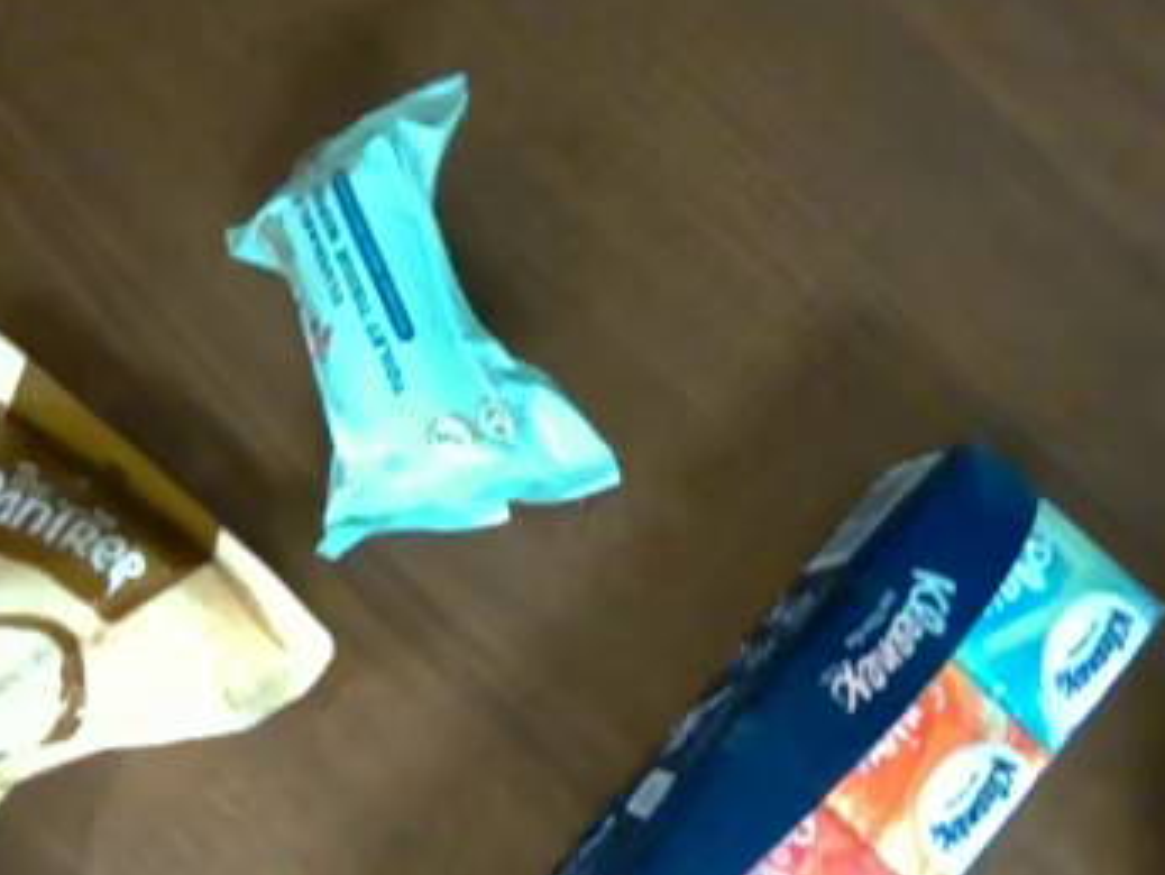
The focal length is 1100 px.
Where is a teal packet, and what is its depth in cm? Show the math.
Position in the image: (415, 314)
Endpoints: (324, 143), (477, 528)
Size in the image = √((477 - 324)² + (528 - 143)²) = 414 px
Real size ≈ 11.1 cm
Depth = focal length × real size / size in the image = 1100 × 11.1 / 414 = 29.5 cm
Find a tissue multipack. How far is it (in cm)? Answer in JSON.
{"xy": [809, 869], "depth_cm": 27.4}
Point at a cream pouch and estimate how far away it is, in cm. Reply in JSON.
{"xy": [35, 567], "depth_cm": 27.0}
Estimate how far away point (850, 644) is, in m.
0.285
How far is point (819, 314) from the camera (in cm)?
35.3
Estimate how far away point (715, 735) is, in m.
0.289
